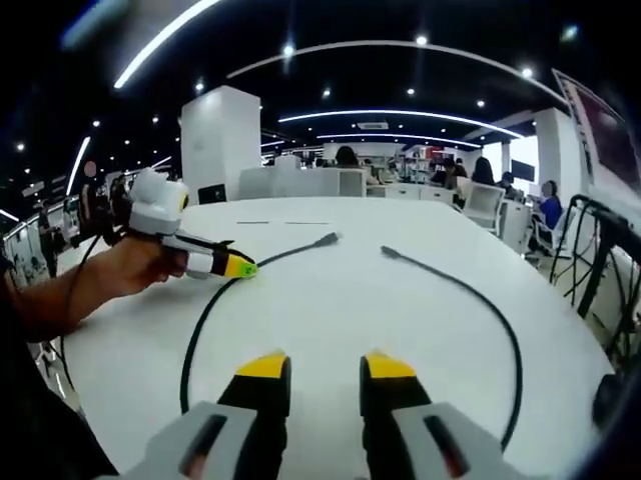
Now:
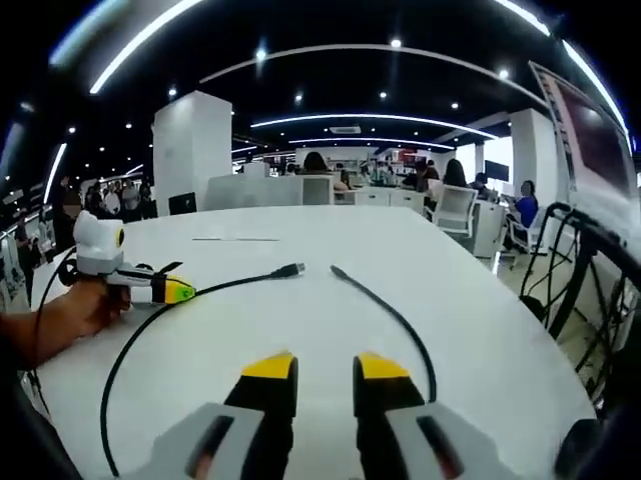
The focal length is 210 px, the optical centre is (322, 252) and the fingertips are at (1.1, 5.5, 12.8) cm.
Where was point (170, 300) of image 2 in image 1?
[232, 274]
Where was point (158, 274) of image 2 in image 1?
[219, 245]
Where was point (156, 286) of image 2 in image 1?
[217, 257]
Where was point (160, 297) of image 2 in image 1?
[220, 269]
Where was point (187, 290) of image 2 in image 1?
[251, 267]
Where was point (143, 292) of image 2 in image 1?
[203, 261]
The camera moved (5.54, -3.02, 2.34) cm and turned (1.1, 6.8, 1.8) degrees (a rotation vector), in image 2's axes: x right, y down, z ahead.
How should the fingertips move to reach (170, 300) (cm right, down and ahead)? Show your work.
Match in image 1: (232, 274)
Lens distortion: too large to triangulate
Estimated depth ~ 21.7 cm
Right of the camera ~ -19.9 cm
Down from the camera ~ 6.2 cm
From the fingertips = (right, down, depth) - fingertips = (-19.9, 6.2, 21.7) - (1.1, 5.5, 12.8) = (-21.0, 0.7, 8.9) cm
If I closed now, would that point be between the fingertips? no
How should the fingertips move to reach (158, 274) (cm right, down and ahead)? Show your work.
Match in image 1: (219, 245)
Lens distortion: too large to triangulate
Estimated depth ~ 22.8 cm
Right of the camera ~ -23.0 cm
Down from the camera ~ 3.1 cm
From the fingertips = (right, down, depth) - fingertips = (-23.0, 3.1, 22.8) - (1.1, 5.5, 12.8) = (-24.1, -2.4, 10.0) cm
If I closed now, would that point be between the fingertips? no
